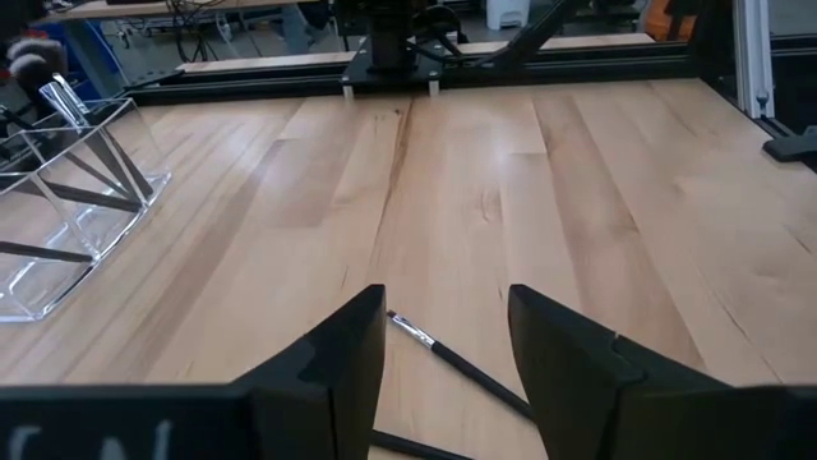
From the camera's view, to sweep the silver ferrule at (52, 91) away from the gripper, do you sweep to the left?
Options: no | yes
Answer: yes
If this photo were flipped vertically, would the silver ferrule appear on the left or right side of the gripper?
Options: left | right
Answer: left
